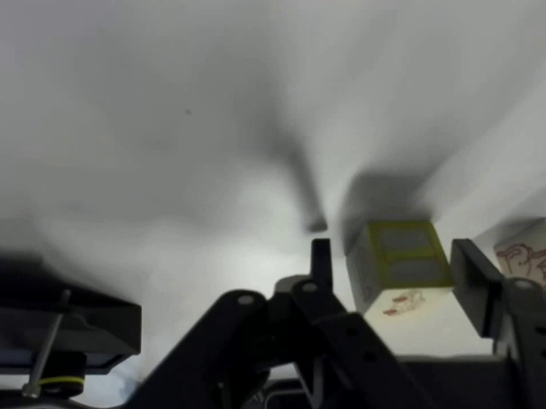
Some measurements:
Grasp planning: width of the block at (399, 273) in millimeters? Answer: 39 mm
